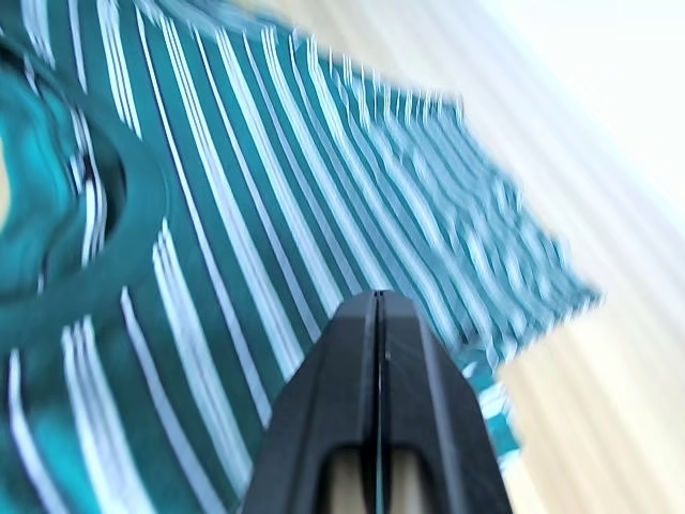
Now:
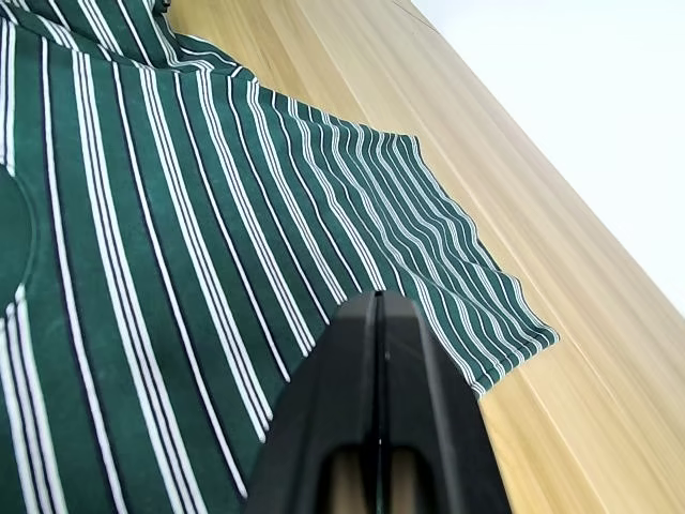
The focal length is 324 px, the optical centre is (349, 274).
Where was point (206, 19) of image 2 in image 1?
out of view
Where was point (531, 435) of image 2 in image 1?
[580, 383]
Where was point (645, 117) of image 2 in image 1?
out of view
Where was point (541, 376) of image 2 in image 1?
[589, 333]
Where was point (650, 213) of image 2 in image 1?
out of view
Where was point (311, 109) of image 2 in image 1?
[364, 74]
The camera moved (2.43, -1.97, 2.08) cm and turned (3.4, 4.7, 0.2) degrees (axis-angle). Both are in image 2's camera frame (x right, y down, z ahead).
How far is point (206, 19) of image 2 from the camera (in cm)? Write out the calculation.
Match in image 1: out of view, so can't triangulate
Estimated depth ≈ 31.9 cm
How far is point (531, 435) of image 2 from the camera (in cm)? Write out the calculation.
Match in image 1: (580, 383)
Lens distortion: small
With the camera's turn undone = (580, 383) rotated by (-3.4, -4.7, -0.2) degrees = (547, 398)
Shift in y = 398 - 435 = -37 px
Pixels from centre = 398 - 274 = 124 px
Depth = (focal length * move down - pixels from centre * move ahead) / shift = (324 * (-1.97) - 124 * 2.08) / (-37) = (-638.28 - 257.92) / (-37) = -896.2 / (-37) = 24.2 cm
